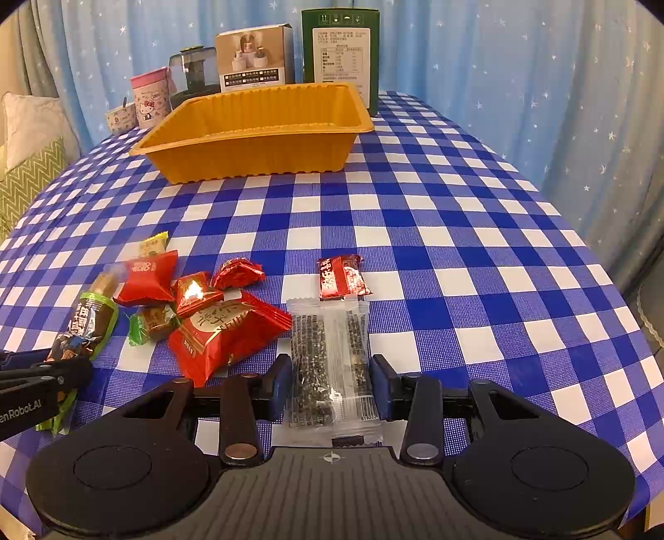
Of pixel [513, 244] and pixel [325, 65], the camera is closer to pixel [513, 244].
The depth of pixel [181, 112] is 37.1cm.
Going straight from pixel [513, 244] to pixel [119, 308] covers 34.2cm.
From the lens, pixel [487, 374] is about 16.4cm away.
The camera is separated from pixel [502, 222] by 27.2cm.
